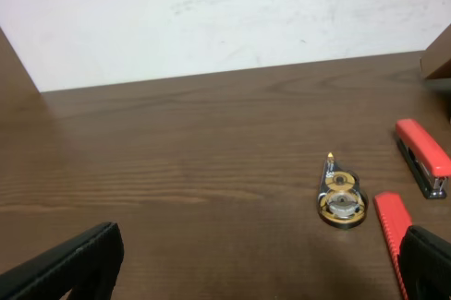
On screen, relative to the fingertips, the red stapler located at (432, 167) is higher.
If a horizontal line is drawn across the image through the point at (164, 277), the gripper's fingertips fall above it.
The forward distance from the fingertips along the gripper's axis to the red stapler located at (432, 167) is 6.1 in.
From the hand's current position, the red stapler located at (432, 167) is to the right.
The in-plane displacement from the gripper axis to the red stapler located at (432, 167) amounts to 6.1 in right and 2.8 in down.
